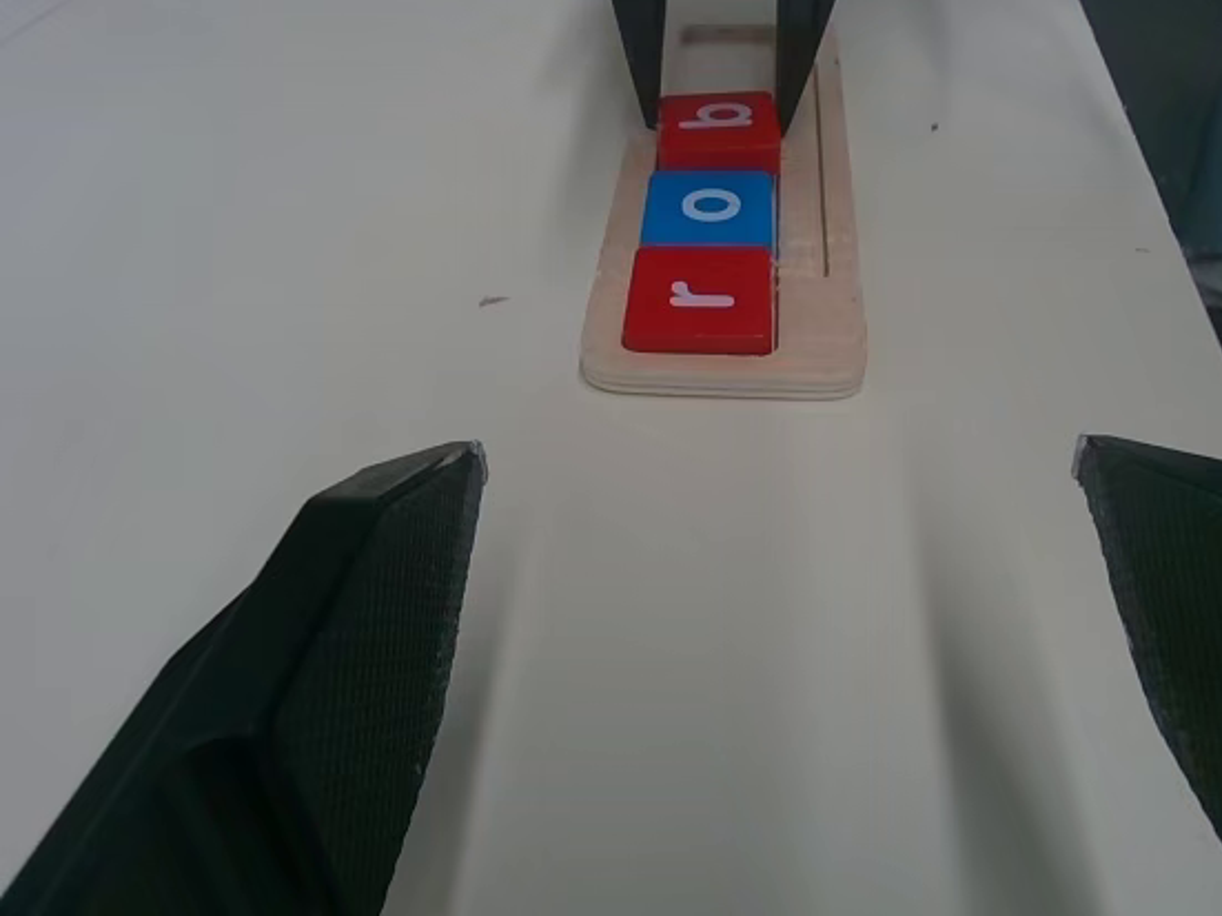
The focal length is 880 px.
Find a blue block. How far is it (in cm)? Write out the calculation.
Pixel: (693, 207)
Opposite edges: (645, 205), (776, 212)
Size in the image = √((776 - 645)² + (212 - 205)²) = 131 px
Real size ≈ 3.1 cm
Depth = focal length · real size / size in the image = 880 · 3.1 / 131 = 20.8 cm
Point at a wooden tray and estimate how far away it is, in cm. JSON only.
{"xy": [821, 355], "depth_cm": 18.6}
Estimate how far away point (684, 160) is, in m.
0.227
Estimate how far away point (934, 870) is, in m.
0.122
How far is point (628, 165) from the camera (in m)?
0.240
